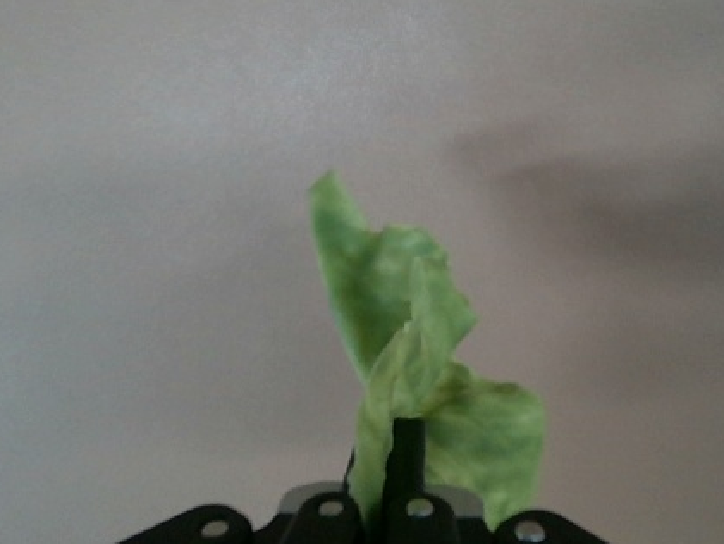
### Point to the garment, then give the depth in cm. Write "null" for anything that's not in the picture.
null

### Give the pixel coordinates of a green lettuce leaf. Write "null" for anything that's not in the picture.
column 403, row 322

